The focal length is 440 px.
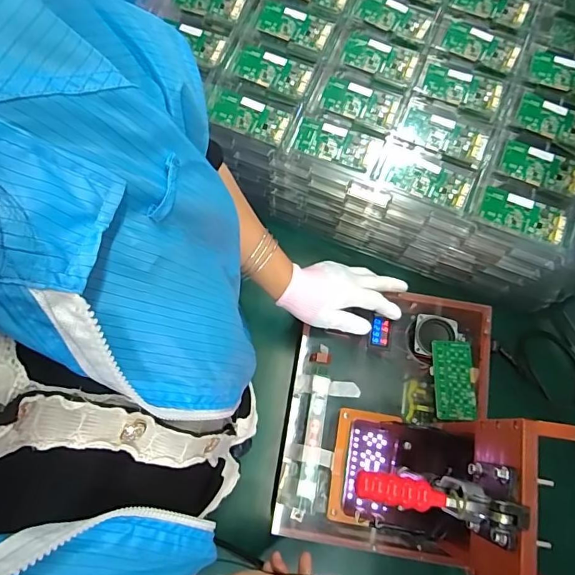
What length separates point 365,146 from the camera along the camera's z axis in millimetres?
538

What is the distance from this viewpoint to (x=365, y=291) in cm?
52.3

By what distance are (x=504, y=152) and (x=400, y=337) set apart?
259 millimetres

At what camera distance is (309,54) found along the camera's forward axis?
1.884 ft

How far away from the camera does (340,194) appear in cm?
54.0

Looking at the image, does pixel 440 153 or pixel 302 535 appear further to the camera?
pixel 440 153

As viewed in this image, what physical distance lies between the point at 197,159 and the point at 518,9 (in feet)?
1.787

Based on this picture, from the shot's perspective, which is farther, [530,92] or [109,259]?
[530,92]

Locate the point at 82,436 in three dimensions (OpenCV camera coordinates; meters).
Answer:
(-0.101, 0.074, 0.210)

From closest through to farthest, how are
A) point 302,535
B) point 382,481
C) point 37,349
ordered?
point 37,349, point 382,481, point 302,535

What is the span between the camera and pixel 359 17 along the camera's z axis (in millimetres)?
594

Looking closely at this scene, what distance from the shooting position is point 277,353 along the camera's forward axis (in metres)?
0.646

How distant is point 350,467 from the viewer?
1.589 ft

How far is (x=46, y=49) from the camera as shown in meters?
0.187

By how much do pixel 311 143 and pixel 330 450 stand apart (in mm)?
367

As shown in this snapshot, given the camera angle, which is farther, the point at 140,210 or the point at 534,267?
the point at 534,267

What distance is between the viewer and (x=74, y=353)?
18.6cm

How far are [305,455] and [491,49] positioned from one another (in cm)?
55.2

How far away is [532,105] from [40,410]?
0.612m

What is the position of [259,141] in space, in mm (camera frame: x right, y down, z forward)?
(-35, -176, 539)

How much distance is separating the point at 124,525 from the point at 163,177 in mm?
190

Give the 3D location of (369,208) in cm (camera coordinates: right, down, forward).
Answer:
(10.0, -9.6, 54.5)

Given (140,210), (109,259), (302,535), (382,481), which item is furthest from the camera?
(302,535)
